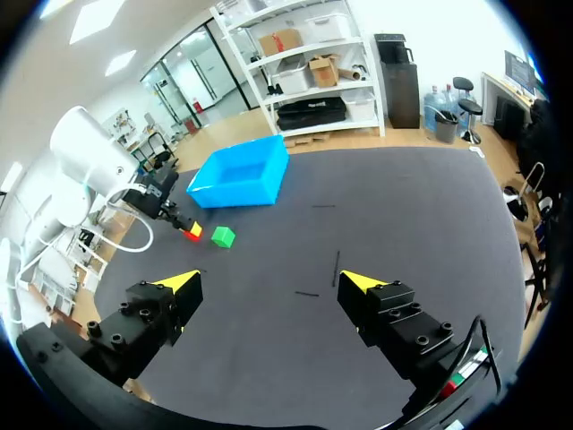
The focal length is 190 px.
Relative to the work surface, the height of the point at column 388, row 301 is eighteen centimetres.
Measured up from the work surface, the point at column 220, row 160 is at five centimetres.
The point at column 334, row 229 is zero centimetres above the work surface.
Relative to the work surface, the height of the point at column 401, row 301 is eighteen centimetres.
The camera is twenty-six centimetres above the work surface.
